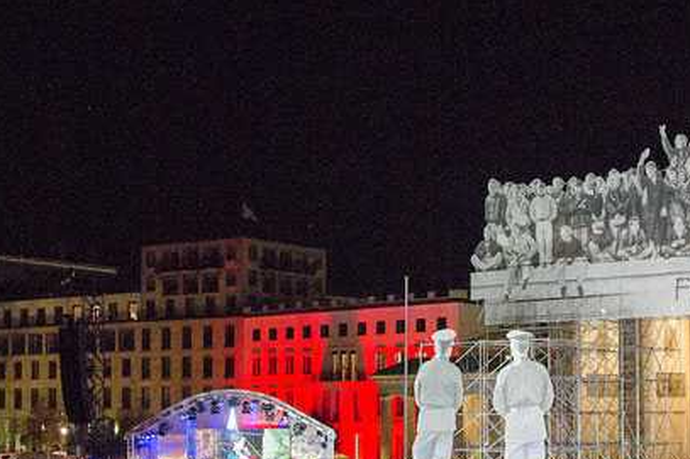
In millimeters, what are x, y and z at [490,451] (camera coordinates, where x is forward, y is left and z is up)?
(43817, -4895, -7497)

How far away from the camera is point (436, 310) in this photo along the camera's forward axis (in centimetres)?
6556

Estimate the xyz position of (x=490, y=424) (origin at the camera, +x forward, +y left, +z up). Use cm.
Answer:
(4670, -521, -700)

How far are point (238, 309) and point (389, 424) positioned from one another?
1868 centimetres

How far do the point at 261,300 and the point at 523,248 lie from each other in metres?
38.3

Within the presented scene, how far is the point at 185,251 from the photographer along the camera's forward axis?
79.5 metres

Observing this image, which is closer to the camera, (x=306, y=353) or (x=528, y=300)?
(x=528, y=300)

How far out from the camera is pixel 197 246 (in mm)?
78908

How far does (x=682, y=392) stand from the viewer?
39927mm

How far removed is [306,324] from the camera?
235 feet

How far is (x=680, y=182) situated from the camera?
122 feet

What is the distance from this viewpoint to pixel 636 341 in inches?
1549

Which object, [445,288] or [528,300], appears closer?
[528,300]

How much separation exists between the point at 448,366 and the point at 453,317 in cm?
2851

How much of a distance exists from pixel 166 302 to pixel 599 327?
4335 cm

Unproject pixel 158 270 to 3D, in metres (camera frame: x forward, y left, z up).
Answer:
(80.47, 11.06, -2.50)

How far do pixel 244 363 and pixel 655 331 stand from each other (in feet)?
123

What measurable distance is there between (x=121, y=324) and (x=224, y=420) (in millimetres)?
37705

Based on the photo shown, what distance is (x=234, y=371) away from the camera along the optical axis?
7386 cm

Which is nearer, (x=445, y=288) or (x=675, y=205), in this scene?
(x=675, y=205)

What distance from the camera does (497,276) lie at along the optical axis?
41.9 m
